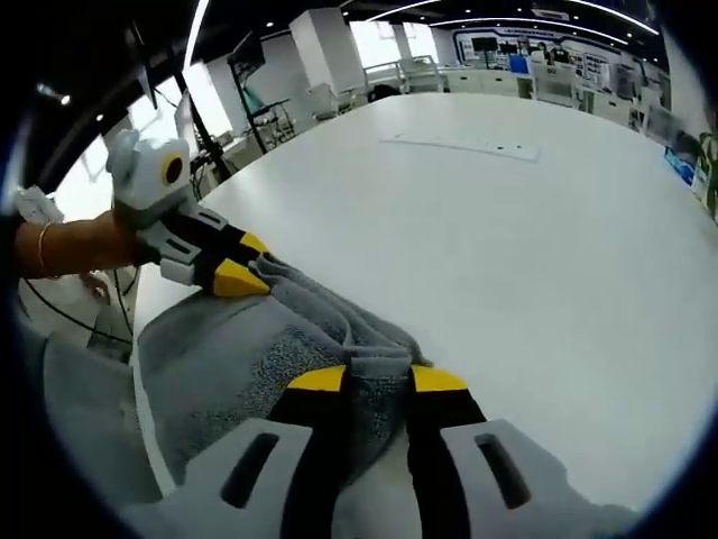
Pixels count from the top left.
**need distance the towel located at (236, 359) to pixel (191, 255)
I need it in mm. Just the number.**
92

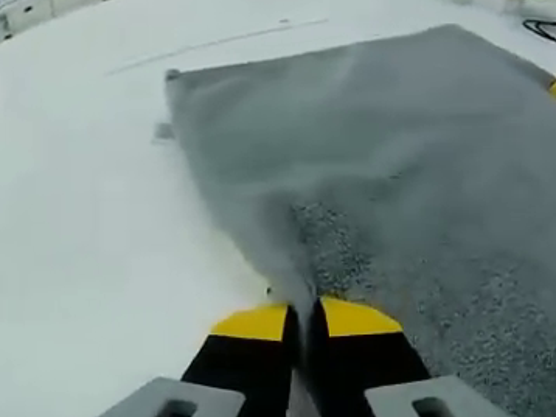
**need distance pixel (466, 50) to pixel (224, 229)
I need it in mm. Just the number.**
313

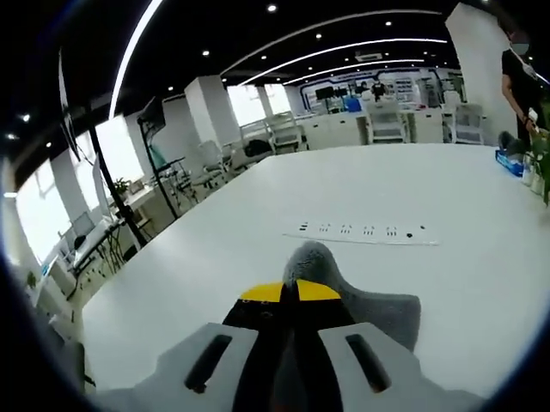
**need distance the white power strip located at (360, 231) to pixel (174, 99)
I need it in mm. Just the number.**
5535

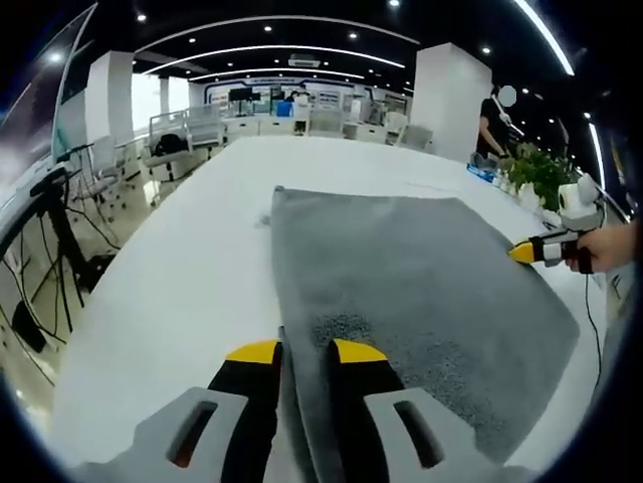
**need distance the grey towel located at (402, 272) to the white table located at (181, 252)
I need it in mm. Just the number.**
221

